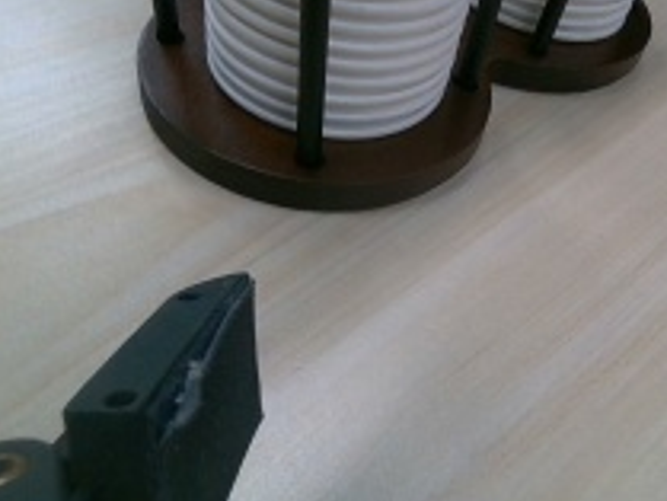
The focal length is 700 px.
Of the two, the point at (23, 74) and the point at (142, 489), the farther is the point at (23, 74).
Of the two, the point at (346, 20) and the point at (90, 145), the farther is the point at (90, 145).
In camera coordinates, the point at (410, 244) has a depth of 18.8cm.
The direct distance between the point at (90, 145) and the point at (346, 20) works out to 7.9cm.
